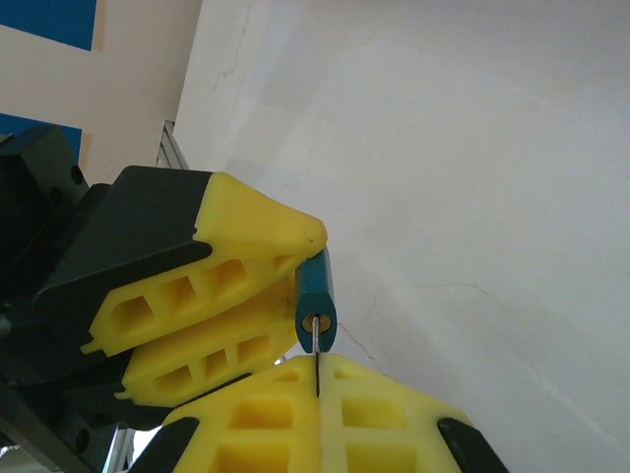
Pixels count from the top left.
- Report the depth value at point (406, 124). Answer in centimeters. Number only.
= 20.9
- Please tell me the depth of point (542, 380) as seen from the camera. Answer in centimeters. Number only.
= 14.2
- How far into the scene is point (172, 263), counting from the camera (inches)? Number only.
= 3.5
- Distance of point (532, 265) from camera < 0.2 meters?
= Yes
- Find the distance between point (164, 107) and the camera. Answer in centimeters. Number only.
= 65.7
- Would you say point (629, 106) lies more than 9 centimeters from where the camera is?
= Yes
